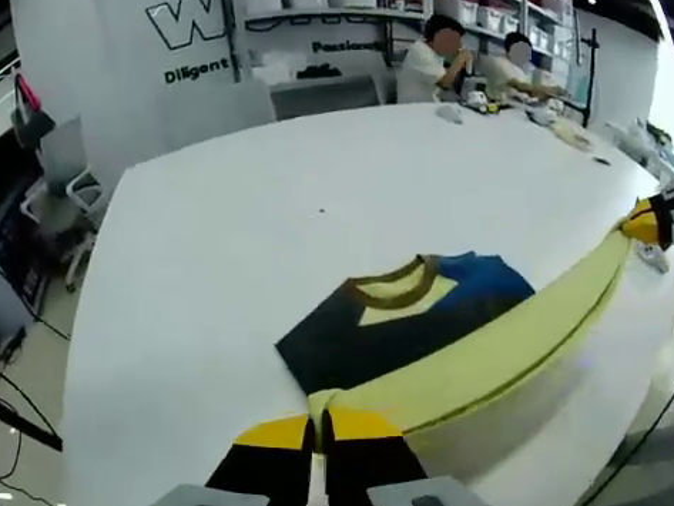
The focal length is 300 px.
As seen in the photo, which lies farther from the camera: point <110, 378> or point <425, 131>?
I think point <425, 131>.

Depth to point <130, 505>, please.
Roughly 17.4 cm from the viewpoint.

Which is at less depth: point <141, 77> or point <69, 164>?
Should be point <69, 164>.

